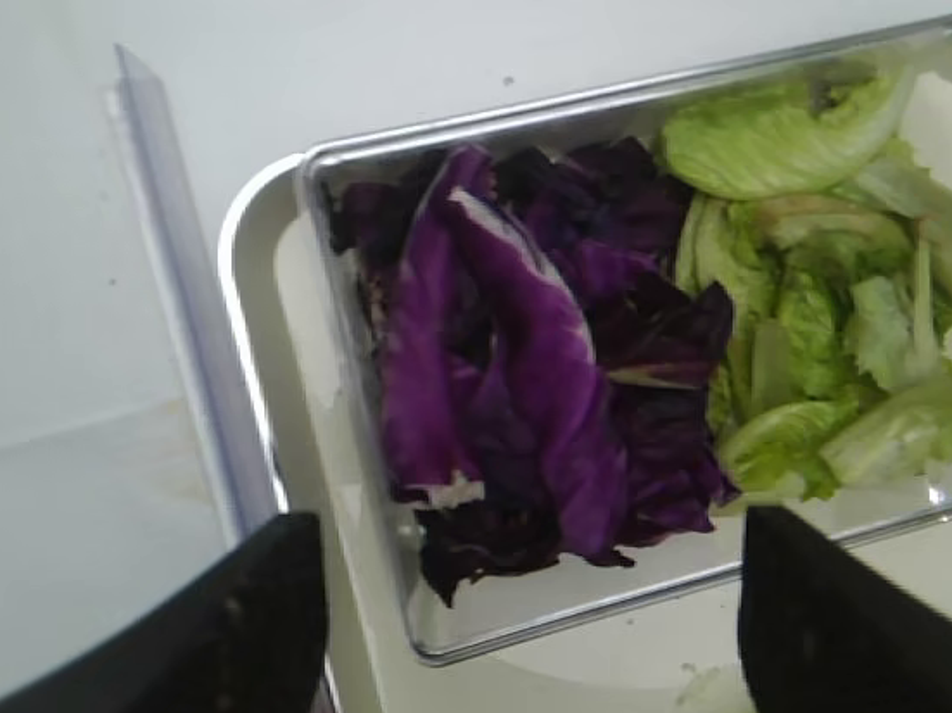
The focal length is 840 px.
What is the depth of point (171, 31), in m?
0.246
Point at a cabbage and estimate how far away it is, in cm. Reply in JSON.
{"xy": [797, 133], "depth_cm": 24.8}
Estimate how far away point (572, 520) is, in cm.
23.1
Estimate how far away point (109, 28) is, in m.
0.244
